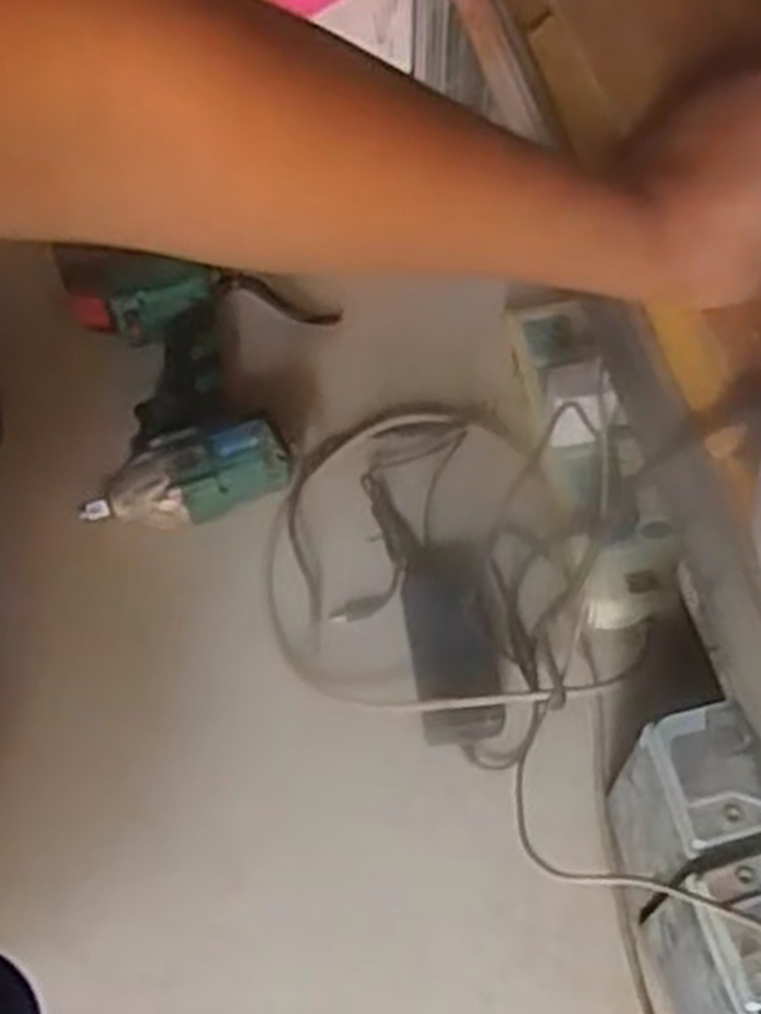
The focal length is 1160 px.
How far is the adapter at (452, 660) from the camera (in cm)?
81.3
